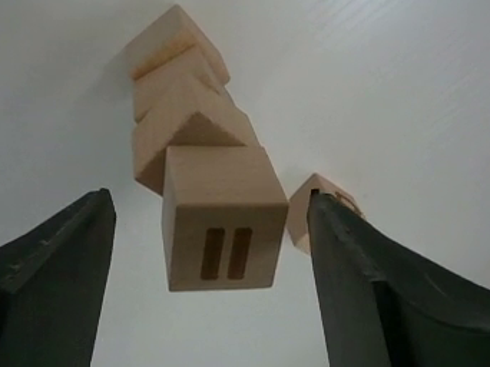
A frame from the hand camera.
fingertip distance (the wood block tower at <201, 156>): 0.015 metres
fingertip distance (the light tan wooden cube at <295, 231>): 0.146 metres
